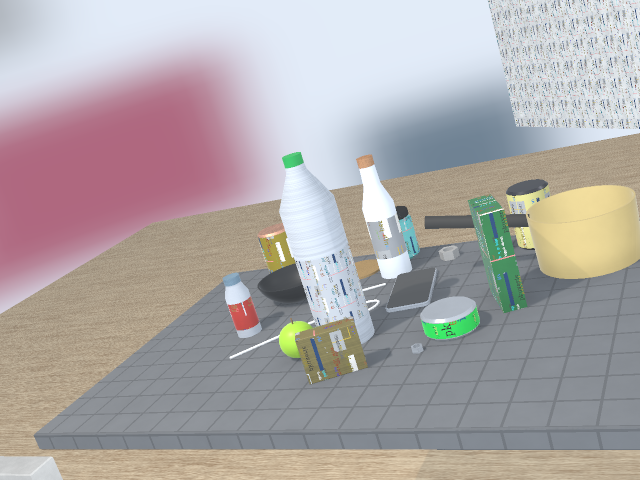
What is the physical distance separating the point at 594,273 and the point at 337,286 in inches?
15.62

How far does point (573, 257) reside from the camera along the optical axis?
119.3 cm

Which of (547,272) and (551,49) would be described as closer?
(547,272)

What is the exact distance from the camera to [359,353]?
1.120 metres

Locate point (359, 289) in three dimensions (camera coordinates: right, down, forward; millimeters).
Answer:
(62, 77, 1208)

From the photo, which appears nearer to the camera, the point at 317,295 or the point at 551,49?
the point at 317,295

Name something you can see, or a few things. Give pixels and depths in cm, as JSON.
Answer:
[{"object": "box", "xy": [497, 253], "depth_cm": 113.6}, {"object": "can", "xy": [450, 318], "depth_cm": 112.1}]

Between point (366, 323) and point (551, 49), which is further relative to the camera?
point (551, 49)

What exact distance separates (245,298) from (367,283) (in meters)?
0.242

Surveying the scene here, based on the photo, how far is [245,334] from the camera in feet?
4.525

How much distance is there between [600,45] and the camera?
5570mm

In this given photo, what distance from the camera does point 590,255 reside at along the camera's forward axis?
118.1 cm

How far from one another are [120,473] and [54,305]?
2980 mm

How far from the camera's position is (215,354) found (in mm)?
1349

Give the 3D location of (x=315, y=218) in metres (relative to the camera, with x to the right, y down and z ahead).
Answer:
(-0.007, -0.032, 1.149)

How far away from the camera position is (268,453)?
2.806 m

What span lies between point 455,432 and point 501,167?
16.232 ft

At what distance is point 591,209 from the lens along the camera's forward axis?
1318mm
